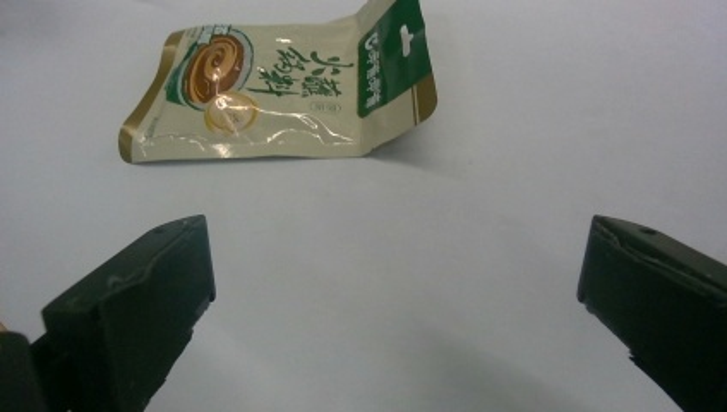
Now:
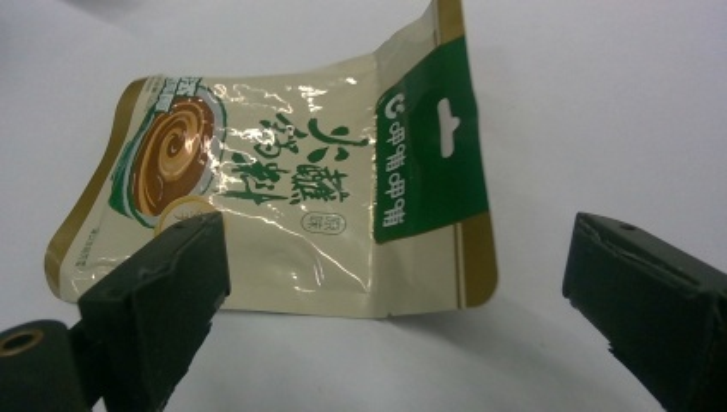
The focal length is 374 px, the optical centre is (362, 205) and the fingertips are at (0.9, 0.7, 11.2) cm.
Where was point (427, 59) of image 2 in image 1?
[392, 7]
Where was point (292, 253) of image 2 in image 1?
[303, 123]
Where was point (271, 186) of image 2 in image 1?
[287, 87]
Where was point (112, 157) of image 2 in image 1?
[163, 76]
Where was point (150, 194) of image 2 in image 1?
[199, 91]
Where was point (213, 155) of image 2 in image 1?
[244, 69]
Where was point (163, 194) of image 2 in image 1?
[210, 90]
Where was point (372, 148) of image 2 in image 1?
[356, 67]
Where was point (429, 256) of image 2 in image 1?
[396, 110]
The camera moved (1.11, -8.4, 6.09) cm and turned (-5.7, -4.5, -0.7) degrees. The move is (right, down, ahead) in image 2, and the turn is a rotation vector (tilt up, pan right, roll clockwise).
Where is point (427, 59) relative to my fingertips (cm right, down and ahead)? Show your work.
Match in image 1: (392, 7)
Lens distortion: small
Without the rotation = (392, 7) rotated by (5.7, 4.5, 0.7) degrees = (427, -45)
Parallax in y = -45 − 59 = -104 px
Pixels from centre = -45 − 205 = -250 px
Depth = (focal length × move down − pixels from centre × move ahead) ÷ parallax = (374 × (-8.4) − (-250) × 6.09) ÷ (-104) = (-3141.6 − (-1522.5)) ÷ (-104) = -1619.1 ÷ (-104) = 15.6 cm
Right of the camera = (x − centre x) × depth ÷ focal length = (427 − 362) × 15.6 ÷ 374 = 2.7 cm
Down from the camera = (y − centre y) × depth ÷ focal length = (59 − 205) × 15.6 ÷ 374 = -6.1 cm
From the fingertips = (right, down, depth) − fingertips = (2.7, -6.1, 15.6) − (0.9, 0.7, 11.2) = (1.8, -6.8, 4.4) cm
Would closing now pinch that exact spot? no
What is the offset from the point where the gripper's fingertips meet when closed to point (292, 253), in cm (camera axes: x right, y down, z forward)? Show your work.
Match in image 1: (303, 123)
Lens distortion: small
Without the rotation = (303, 123) rotated by (5.7, 4.5, 0.7) degrees = (333, 83)
Parallax in y = 83 − 253 = -170 px
Pixels from centre = 83 − 205 = -122 px
Depth = (focal length × move down − pixels from centre × move ahead) ÷ parallax = (374 × (-8.4) − (-122) × 6.09) ÷ (-170) = (-3141.6 − (-742.98)) ÷ (-170) = -2398.62 ÷ (-170) = 14.1 cm
Right of the camera = (x − centre x) × depth ÷ focal length = (292 − 362) × 14.1 ÷ 374 = -2.6 cm
Down from the camera = (y − centre y) × depth ÷ focal length = (253 − 205) × 14.1 ÷ 374 = 1.8 cm
From the fingertips = (right, down, depth) − fingertips = (-2.6, 1.8, 14.1) − (0.9, 0.7, 11.2) = (-3.5, 1.1, 2.9) cm
Would closing now pinch that exact spot? no
